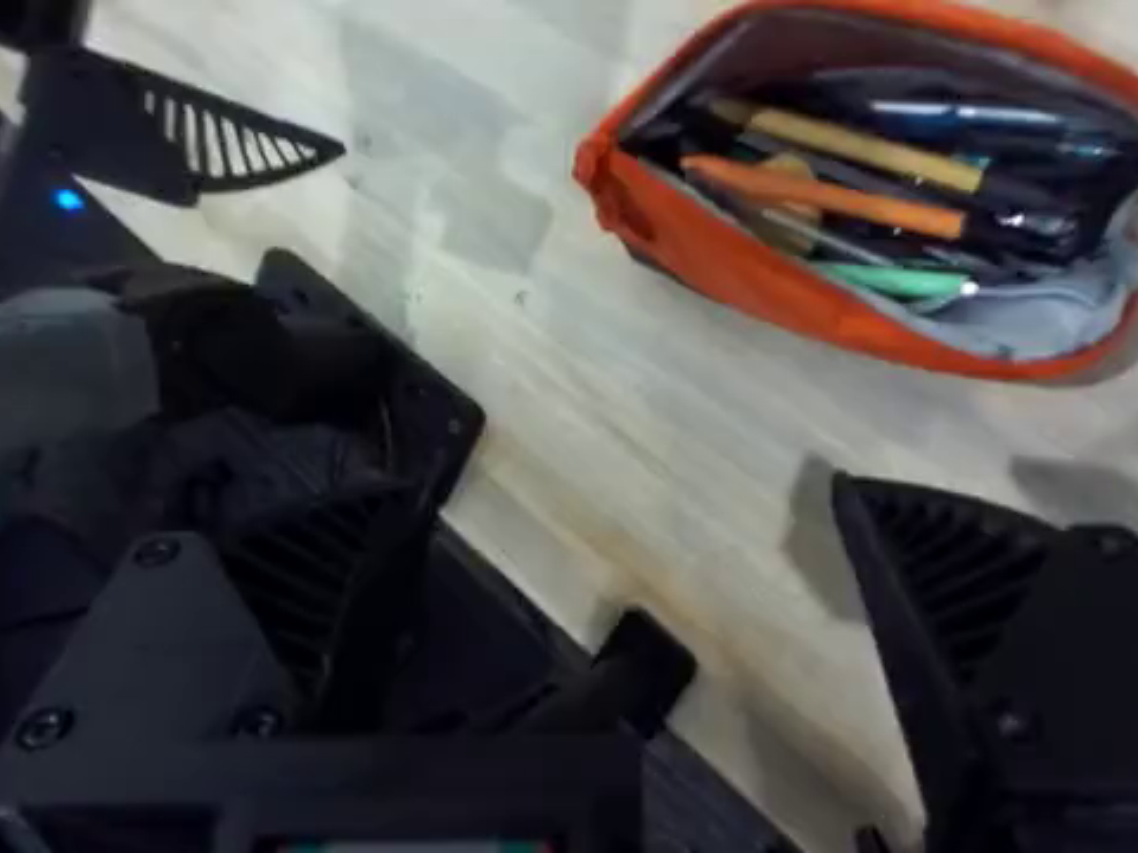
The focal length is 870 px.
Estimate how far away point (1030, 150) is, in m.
0.312
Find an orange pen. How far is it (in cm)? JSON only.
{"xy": [774, 188], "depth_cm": 34.6}
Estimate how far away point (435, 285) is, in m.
0.501
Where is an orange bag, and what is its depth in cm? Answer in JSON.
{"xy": [674, 233], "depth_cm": 34.8}
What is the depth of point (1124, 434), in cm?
32.9
